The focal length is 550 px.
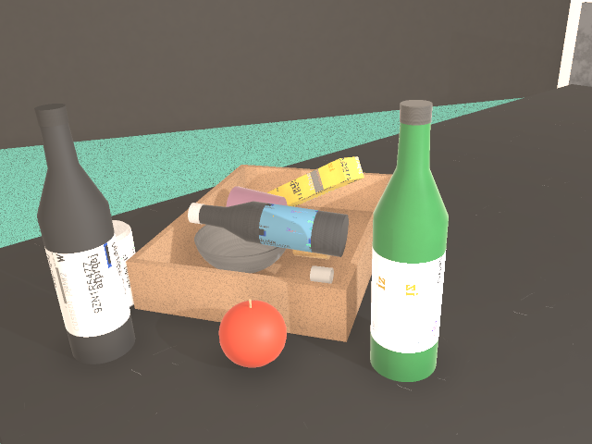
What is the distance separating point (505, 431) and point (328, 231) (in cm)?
32.2

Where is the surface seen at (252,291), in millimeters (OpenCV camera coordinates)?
(-55, 88, 692)

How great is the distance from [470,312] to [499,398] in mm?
160

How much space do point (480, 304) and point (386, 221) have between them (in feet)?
0.906

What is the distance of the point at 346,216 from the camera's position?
76.4 centimetres

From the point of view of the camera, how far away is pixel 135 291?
2.469ft

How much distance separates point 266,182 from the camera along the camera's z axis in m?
1.068

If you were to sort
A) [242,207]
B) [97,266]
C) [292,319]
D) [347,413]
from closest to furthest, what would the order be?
[347,413] → [97,266] → [292,319] → [242,207]

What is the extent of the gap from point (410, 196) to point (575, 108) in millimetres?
1381

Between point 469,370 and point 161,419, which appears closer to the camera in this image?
point 161,419

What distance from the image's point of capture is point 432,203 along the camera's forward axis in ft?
1.759

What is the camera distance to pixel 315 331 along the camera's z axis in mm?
688

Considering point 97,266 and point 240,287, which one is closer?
point 97,266

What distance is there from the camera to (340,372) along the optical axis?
0.630m

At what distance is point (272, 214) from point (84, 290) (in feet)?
0.877

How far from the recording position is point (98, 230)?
0.605 m

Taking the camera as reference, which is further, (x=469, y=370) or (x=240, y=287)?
(x=240, y=287)

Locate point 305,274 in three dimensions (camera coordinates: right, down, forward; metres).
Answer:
(0.015, 0.078, 0.827)

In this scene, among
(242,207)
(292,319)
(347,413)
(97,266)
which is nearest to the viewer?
(347,413)

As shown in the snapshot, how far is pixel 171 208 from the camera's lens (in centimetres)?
108.5

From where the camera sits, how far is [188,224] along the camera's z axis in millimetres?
872

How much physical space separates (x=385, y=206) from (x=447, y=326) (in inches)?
9.27

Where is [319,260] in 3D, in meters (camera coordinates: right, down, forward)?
(0.037, 0.060, 0.865)
